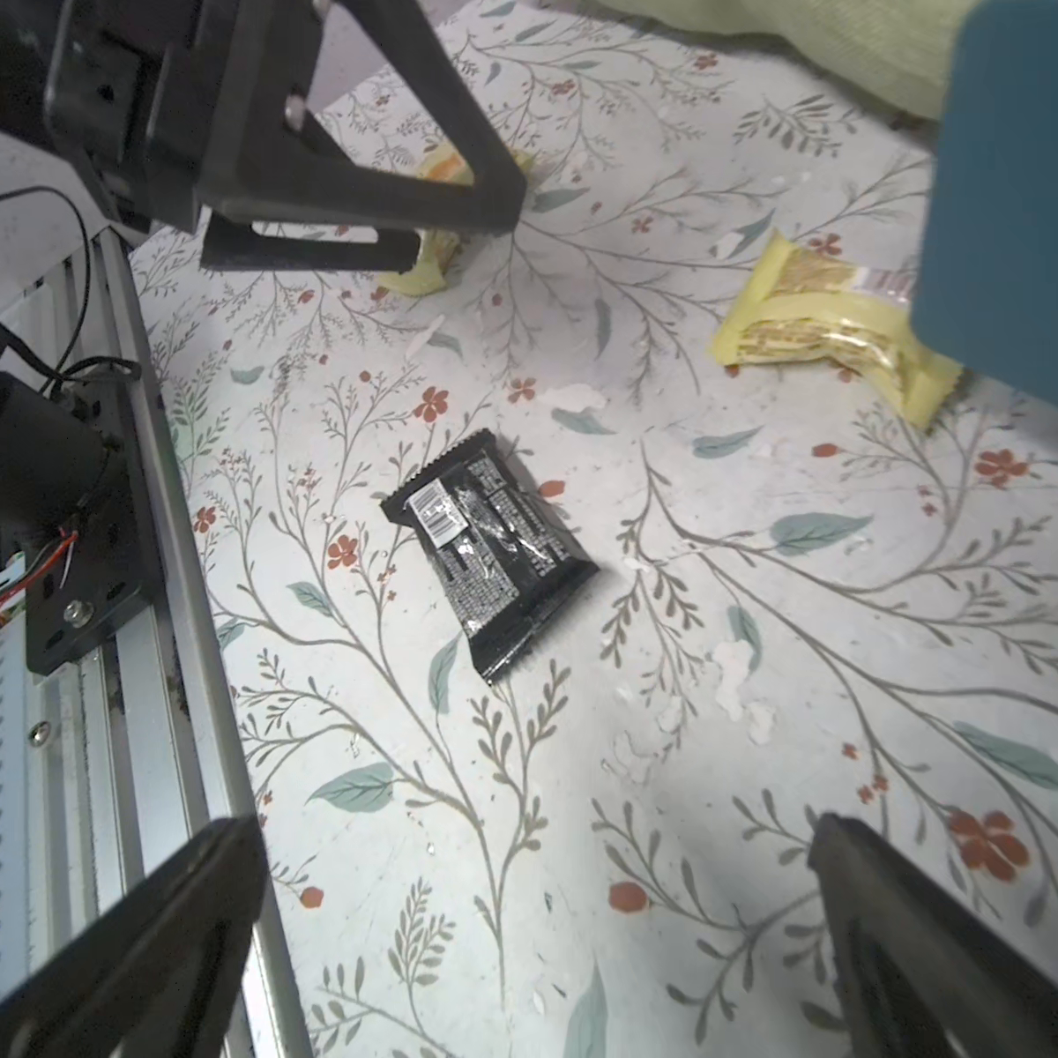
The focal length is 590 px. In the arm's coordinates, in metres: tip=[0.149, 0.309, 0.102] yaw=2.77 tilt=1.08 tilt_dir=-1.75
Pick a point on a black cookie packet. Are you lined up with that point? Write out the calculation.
Black cookie packet: pixel (510, 563)
Where the gripper would land if lowered vertically: (644, 891)
Error right in the image ~ -0.037 m
Error up in the image ~ 0.096 m
Image right, in the arm's axes = (cos(yaw), sin(yaw)) = (cos(2.77), sin(2.77)) = (-0.932, 0.363)
Image up, in the arm's axes = (-sin(yaw), cos(yaw)) = (-0.363, -0.932)
Move = error right * image right + error up * image up = -0.037 * (-0.932, 0.363) + 0.096 * (-0.363, -0.932) = (0.000, -0.103) m
Target = tip + move = (0.149, 0.309) + (0.000, -0.103) = (0.149, 0.206) m
Distance to move = sqrt(0.000**2 + (-0.103)**2) = 0.103 m
Lined up (within 0.02 m)? 0.103 >= 0.02, so no
